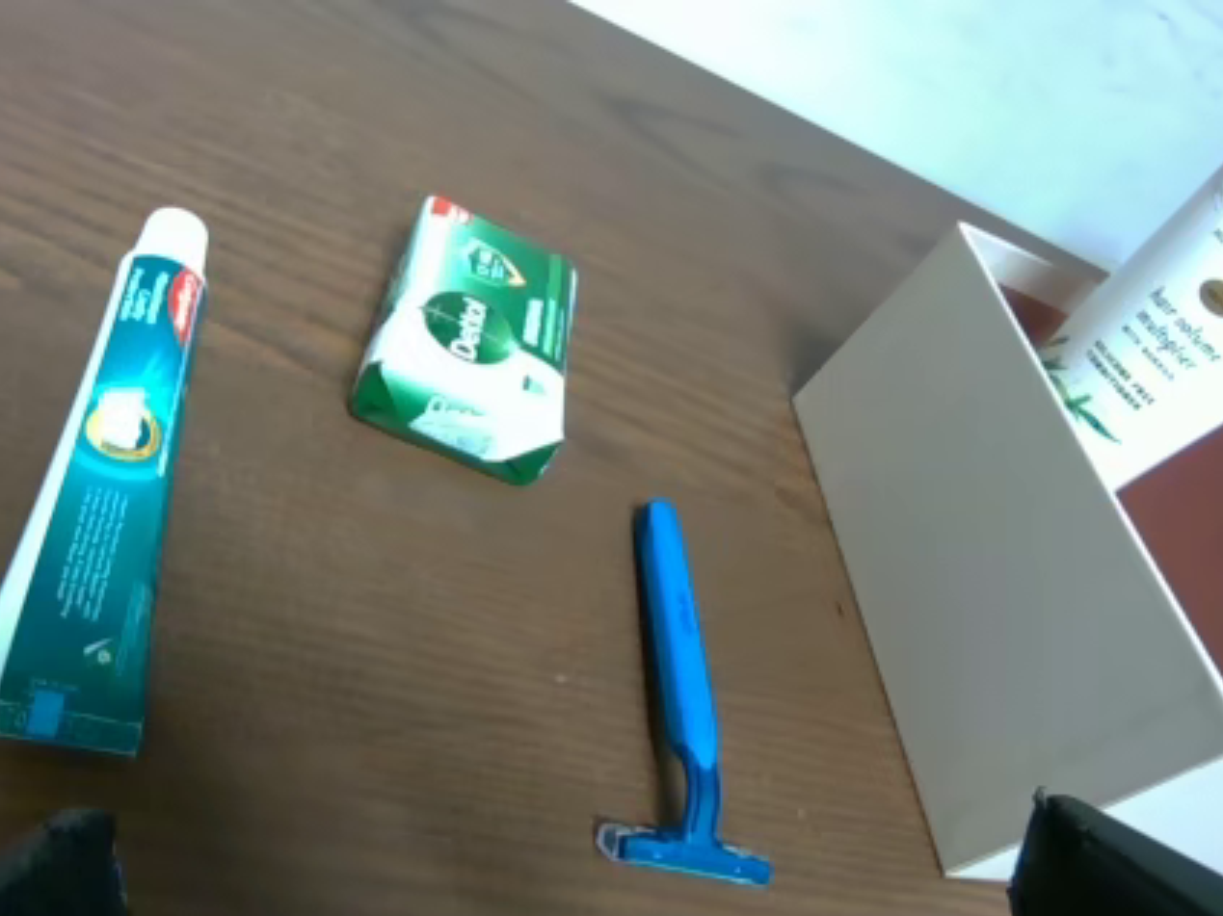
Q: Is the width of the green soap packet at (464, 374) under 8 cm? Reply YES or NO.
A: YES
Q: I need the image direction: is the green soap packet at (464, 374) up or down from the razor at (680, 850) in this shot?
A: up
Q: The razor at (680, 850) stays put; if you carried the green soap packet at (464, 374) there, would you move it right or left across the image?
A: right
